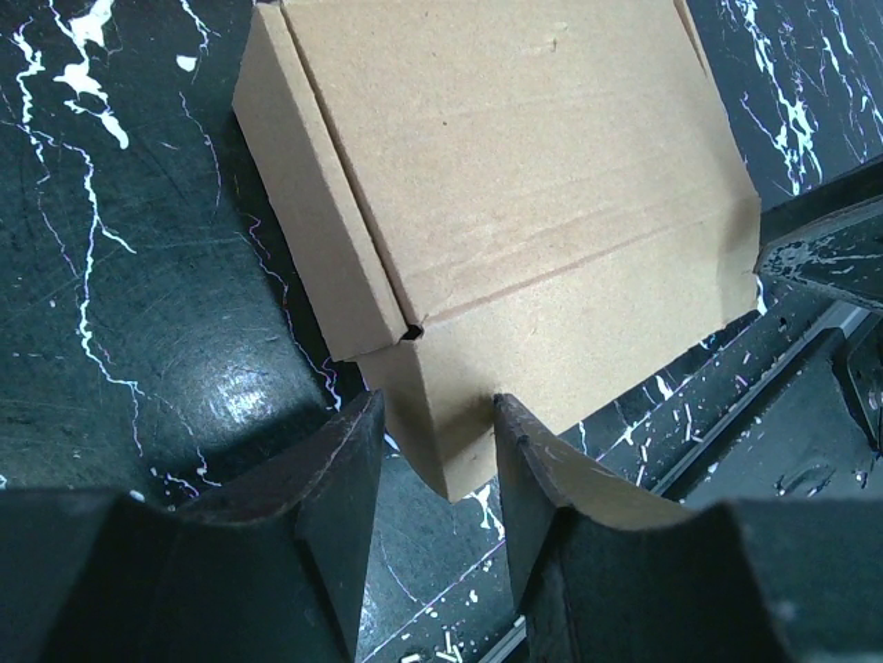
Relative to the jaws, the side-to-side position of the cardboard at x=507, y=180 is 0.020 m to the right.
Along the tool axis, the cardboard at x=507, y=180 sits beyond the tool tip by 0.055 m.
